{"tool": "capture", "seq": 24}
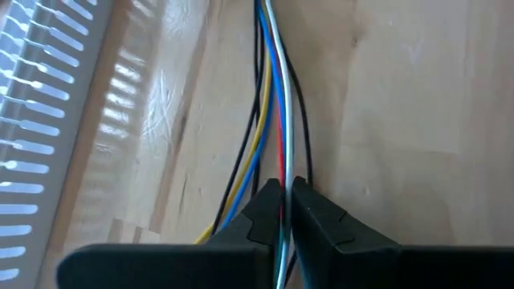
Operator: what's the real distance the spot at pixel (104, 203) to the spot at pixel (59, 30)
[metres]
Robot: 0.138 meters.
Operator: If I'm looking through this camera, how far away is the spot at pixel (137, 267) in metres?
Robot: 0.036 meters.
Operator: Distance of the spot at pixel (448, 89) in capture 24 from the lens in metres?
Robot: 0.104 meters.
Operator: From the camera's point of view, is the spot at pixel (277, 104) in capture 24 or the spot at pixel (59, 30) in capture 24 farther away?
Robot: The spot at pixel (59, 30) in capture 24.
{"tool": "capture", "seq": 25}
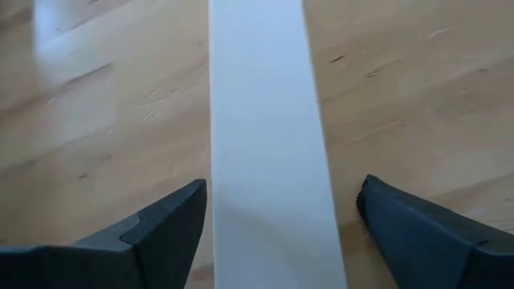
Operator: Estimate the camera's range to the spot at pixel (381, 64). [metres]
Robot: 0.109 meters.
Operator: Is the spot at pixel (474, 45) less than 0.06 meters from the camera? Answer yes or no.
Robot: No.
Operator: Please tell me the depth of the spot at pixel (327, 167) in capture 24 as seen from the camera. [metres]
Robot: 0.118 meters.
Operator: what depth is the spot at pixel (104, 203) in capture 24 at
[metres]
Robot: 0.176 meters.
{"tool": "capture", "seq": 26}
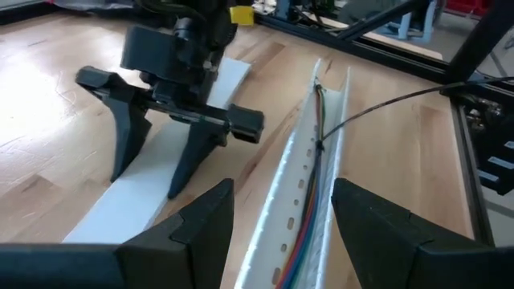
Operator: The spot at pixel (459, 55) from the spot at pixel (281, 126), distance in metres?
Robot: 0.390 meters.
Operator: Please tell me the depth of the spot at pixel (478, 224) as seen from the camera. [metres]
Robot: 0.286 meters.
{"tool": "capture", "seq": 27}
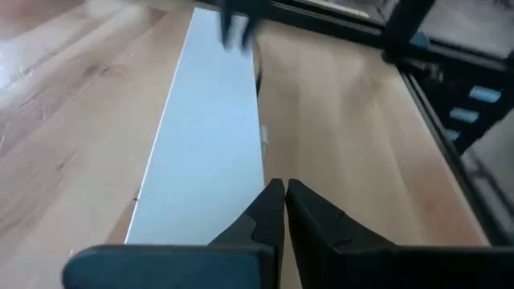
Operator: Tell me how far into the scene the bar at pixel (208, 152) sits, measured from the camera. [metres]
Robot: 0.143 meters.
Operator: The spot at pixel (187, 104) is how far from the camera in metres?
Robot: 0.162 meters.
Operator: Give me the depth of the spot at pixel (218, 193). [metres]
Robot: 0.127 meters.
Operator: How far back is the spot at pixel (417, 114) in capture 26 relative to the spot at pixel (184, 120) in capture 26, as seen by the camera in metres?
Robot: 0.168 meters.
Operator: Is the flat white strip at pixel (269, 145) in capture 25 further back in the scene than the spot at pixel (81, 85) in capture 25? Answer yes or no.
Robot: No.
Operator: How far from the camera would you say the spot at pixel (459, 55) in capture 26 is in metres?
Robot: 0.475 meters.
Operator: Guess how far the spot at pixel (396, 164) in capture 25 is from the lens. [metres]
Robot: 0.100 meters.
